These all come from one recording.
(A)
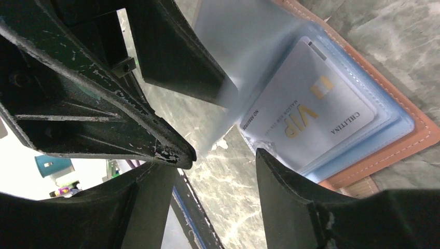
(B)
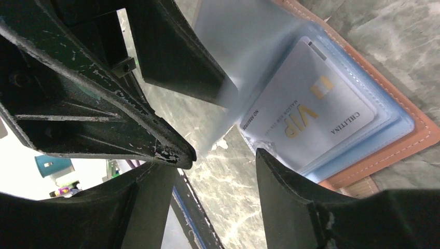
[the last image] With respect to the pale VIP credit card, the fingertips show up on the left side of the frame.
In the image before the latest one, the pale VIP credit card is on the right.
